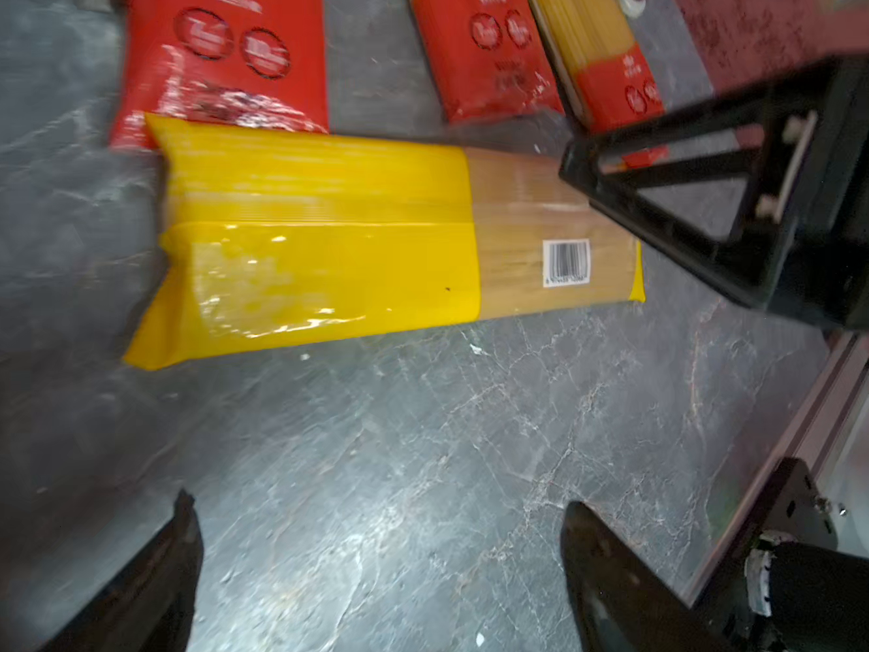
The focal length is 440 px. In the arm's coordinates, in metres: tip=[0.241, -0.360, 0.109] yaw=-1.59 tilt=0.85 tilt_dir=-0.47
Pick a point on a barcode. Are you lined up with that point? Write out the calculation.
Barcode: pixel (567, 255)
Spot straight below the gripper: (270, 478)
Error right in the image ≈ 0.155 m
Error up in the image ≈ 0.103 m
Image right, in the arm's axes = (cos(yaw), sin(yaw)) = (cos(-1.59), sin(-1.59)) = (-0.019, -1.000)
Image up, in the arm's axes = (-sin(yaw), cos(yaw)) = (1.000, -0.019)
Move = error right * image right + error up * image up = 0.155 * (-0.019, -1.000) + 0.103 * (1.000, -0.019) = (0.100, -0.157) m
Goal = tip + move = (0.241, -0.360) + (0.100, -0.157) = (0.341, -0.517) m
Length of the move = sqrt(0.100^2 + (-0.157)^2) = 0.186 m
Lined up (within 0.02 m)? 0.186 >= 0.02, so no
